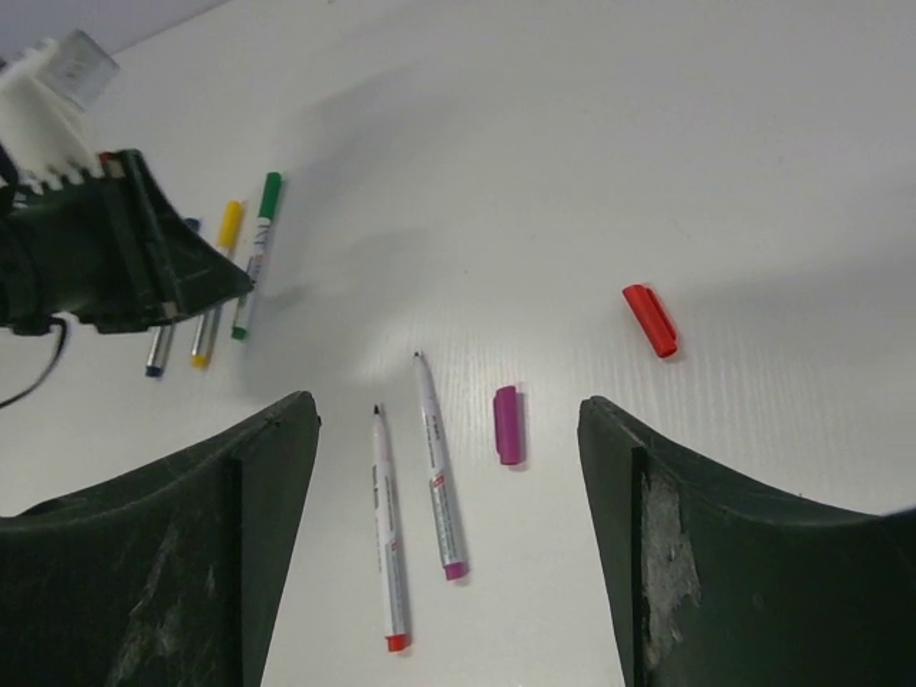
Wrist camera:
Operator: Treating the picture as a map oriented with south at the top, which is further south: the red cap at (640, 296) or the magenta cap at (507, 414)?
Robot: The red cap.
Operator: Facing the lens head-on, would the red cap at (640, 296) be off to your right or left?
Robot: Left.
